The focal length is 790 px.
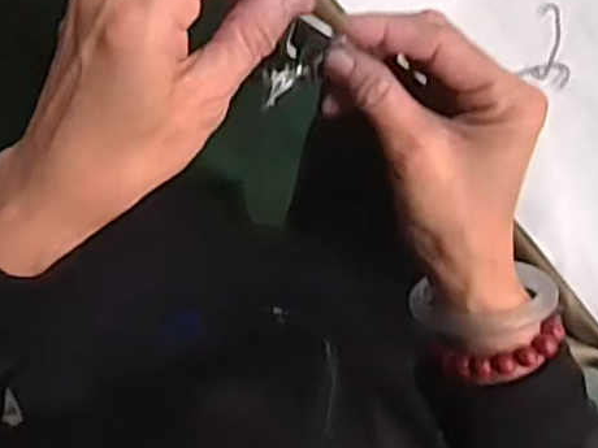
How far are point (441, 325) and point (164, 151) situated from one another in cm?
16.3

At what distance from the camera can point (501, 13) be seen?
465mm

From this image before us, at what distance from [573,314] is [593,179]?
84 millimetres

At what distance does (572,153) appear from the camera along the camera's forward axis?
481mm

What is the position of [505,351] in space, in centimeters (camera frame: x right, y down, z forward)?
(8.9, 5.5, 35.3)

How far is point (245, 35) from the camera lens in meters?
0.27

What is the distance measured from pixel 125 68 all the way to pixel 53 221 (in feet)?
0.21

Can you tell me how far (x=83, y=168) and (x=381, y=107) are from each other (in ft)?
0.40

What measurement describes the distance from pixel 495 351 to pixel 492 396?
0.128 feet

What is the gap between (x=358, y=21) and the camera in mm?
310

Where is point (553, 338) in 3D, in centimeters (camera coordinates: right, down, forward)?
(10.9, 4.9, 35.5)

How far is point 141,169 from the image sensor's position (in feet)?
0.87

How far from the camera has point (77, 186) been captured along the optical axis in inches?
10.34

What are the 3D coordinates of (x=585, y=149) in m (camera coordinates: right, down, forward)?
(0.168, -0.044, 0.482)

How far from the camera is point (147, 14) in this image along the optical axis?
237 mm

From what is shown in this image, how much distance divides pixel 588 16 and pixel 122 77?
1.059 ft

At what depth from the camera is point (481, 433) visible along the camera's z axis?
0.38m

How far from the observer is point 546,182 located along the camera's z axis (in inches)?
18.98
